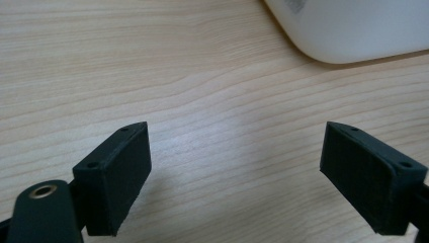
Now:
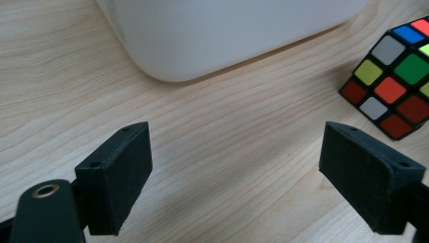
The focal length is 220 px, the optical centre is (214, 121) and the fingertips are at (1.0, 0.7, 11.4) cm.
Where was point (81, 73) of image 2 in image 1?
[230, 39]
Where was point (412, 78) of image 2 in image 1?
out of view
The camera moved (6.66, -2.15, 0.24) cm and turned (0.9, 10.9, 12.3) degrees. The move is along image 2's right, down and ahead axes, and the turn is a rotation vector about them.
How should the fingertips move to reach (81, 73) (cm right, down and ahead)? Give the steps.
Same point in image 1: (230, 39)
Lens distortion: small
Corrected for the turn = (230, 39) rotated by (-0.9, -10.9, -12.3) degrees = (171, 45)
Shift in x = 171 - 81 = 90 px
Pixels from centre = 171 - 214 = -43 px
Depth = (focal length * move right - pixels from centre * move ahead) / shift = (220 * 6.66 - (-43) * 0.24) / 90 = (1465.2 - (-10.32)) / 90 = 1475.52 / 90 = 16.4 cm
Right of the camera = (x - centre x) * depth / focal length = (81 - 214) * 16.4 / 220 = -9.9 cm
Down from the camera = (y - centre y) * depth / focal length = (73 - 121) * 16.4 / 220 = -3.6 cm
Offset = (right, down, depth) - fingertips = (-9.9, -3.6, 16.4) - (1.0, 0.7, 11.4) = (-10.9, -4.3, 5.0) cm
Would the fingertips close on that exact spot? no
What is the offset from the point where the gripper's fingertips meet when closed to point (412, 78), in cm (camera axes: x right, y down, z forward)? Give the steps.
Same point in image 1: out of view, so can't triangulate
Depth by eye ≈ 13.5 cm
Right of the camera = (x - centre x) * depth / focal length = (412 - 214) * 13.5 / 220 = 12.2 cm
Down from the camera = (y - centre y) * depth / focal length = (78 - 121) * 13.5 / 220 = -2.6 cm
Offset = (right, down, depth) - fingertips = (12.2, -2.6, 13.5) - (1.0, 0.7, 11.4) = (11.2, -3.3, 2.1) cm
Would the fingertips close on that exact spot? no
